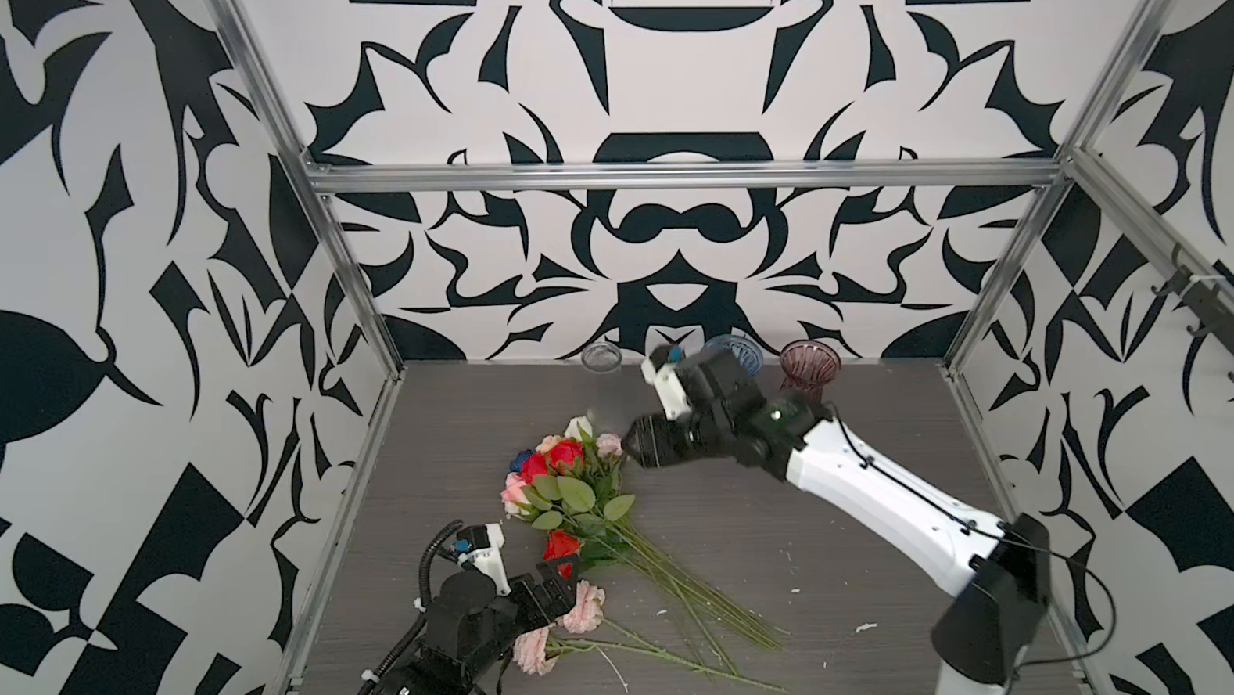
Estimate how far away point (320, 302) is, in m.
1.041
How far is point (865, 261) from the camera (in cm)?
111.5
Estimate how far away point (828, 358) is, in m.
0.975
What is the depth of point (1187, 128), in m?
0.753
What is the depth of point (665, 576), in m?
0.897
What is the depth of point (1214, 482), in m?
0.714
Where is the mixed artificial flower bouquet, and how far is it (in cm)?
(629, 594), 91.8 cm
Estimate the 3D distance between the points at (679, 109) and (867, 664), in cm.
87.4
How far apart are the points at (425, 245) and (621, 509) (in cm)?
60.7
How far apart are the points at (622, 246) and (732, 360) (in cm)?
54.3
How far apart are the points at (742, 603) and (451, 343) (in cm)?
79.0
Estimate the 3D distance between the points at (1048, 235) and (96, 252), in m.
1.332
